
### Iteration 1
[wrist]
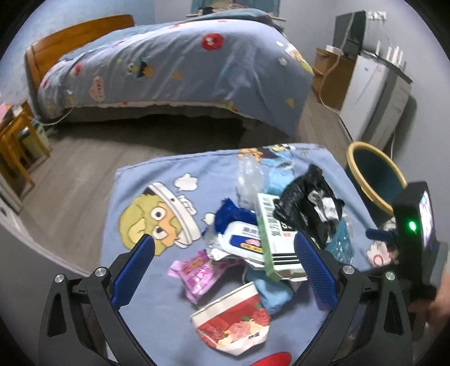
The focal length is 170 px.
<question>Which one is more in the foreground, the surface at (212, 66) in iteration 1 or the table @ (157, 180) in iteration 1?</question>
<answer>The table @ (157, 180) in iteration 1.</answer>
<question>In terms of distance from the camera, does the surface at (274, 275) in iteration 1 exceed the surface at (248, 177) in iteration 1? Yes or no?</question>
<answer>No.</answer>

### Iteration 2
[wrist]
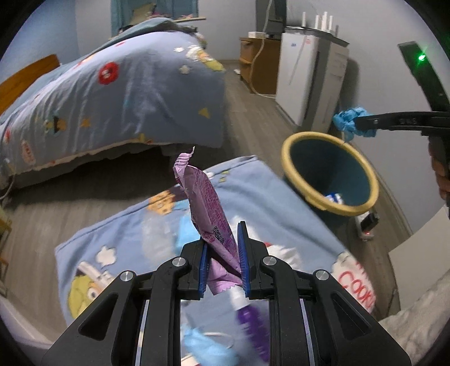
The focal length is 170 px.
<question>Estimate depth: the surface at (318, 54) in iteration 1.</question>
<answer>111.3 cm.</answer>
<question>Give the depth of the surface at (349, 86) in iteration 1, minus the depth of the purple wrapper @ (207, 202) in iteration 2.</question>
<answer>71.3 cm.</answer>
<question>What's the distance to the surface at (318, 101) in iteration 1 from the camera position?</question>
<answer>124.5 cm.</answer>
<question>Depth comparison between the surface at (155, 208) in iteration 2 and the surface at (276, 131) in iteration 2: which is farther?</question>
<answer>The surface at (276, 131) in iteration 2.</answer>
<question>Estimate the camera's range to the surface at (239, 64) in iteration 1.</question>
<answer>46.3 cm.</answer>
